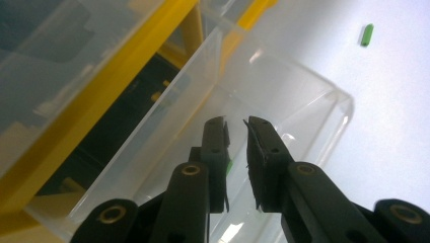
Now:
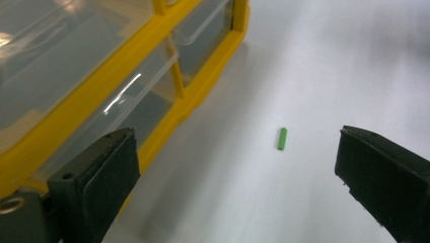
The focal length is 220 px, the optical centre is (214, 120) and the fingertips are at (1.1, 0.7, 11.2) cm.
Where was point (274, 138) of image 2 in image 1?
[358, 35]
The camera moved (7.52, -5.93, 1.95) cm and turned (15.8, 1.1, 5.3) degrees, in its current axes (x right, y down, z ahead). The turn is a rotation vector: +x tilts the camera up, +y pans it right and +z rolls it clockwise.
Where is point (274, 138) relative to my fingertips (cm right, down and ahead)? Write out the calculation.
Match in image 1: (358, 35)
Lens distortion: small
Corrected for the turn = (358, 35) rotated by (-15.8, -1.1, -5.3) degrees = (337, 89)
Shift in x = 337 − 274 = 63 px
Pixels from centre = 337 − 214 = 123 px
Depth = (focal length × move right − pixels from centre × move ahead) / shift = (220 × 7.52 − 123 × 1.95) / 63 = (1654.4 − 239.85) / 63 = 1414.55 / 63 = 22.5 cm
Right of the camera = (x − centre x) × depth / focal length = (274 − 214) × 22.5 / 220 = 6.1 cm
Down from the camera = (y − centre y) × depth / focal length = (138 − 120) × 22.5 / 220 = 1.8 cm
Offset = (right, down, depth) − fingertips = (6.1, 1.8, 22.5) − (1.1, 0.7, 11.2) = (5.0, 1.1, 11.3) cm
Would closing now pinch that exact spot? no
